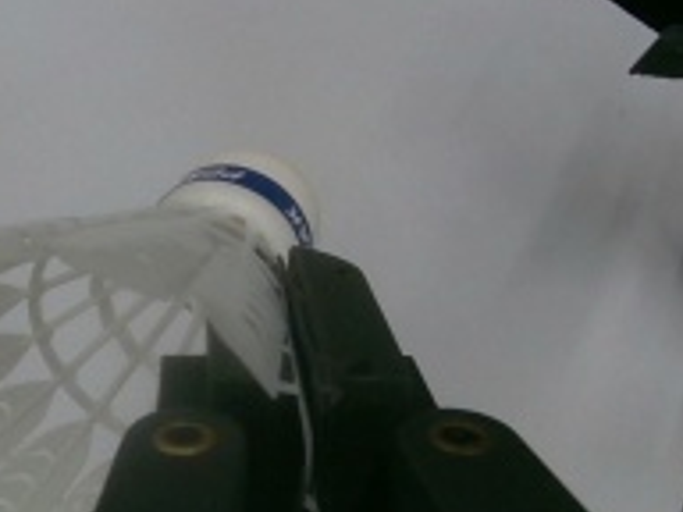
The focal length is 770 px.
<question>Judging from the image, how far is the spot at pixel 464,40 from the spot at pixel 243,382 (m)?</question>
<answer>0.408 m</answer>
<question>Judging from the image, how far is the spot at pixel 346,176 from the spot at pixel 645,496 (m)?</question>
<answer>0.198 m</answer>
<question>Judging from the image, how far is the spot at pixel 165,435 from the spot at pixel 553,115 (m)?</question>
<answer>0.423 m</answer>
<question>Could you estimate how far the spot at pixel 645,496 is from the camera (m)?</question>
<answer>0.372 m</answer>
